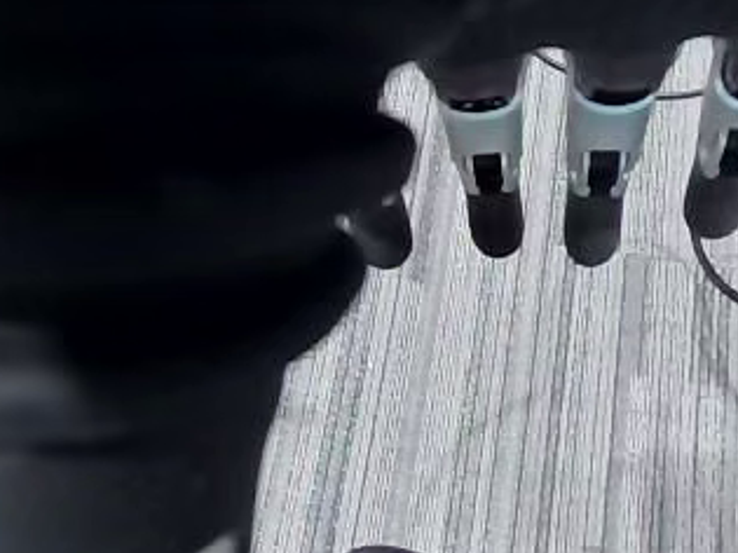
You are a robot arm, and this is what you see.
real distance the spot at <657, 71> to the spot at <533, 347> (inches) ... 20.7
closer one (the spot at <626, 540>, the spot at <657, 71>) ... spot at <657, 71>
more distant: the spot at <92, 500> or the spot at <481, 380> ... spot at <481, 380>
